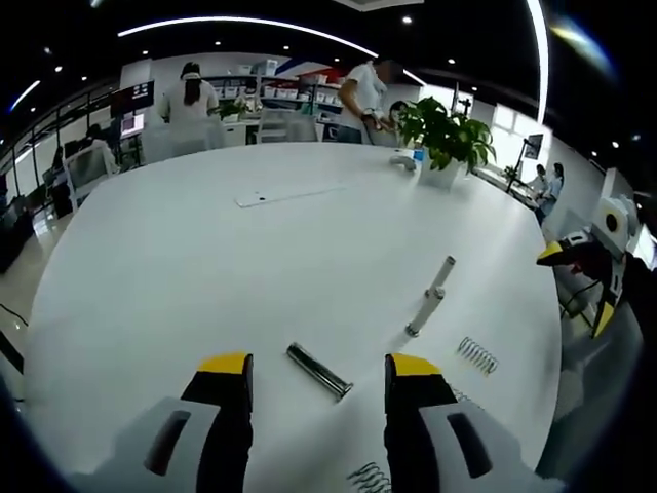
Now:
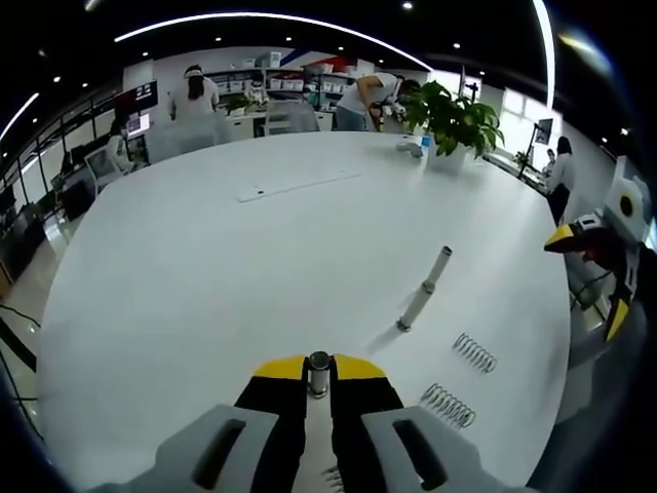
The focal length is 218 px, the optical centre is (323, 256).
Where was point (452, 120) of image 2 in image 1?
[446, 136]
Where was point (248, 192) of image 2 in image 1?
[248, 198]
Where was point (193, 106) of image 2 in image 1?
[188, 109]
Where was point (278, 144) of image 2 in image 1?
[274, 152]
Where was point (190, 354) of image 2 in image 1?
[196, 362]
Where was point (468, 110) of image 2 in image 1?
[463, 126]
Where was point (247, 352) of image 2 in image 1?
[259, 360]
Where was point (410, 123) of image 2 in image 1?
[404, 137]
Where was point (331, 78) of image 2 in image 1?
[324, 89]
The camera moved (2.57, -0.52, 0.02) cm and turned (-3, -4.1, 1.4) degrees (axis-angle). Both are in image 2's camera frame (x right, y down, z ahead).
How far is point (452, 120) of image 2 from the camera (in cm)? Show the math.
In image 1: (446, 136)
Lens distortion: too large to triangulate
Depth by eye ≈ 50.1 cm
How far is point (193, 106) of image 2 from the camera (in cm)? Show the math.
In image 1: (188, 109)
Lens distortion: too large to triangulate
Depth by eye ≈ 141.1 cm
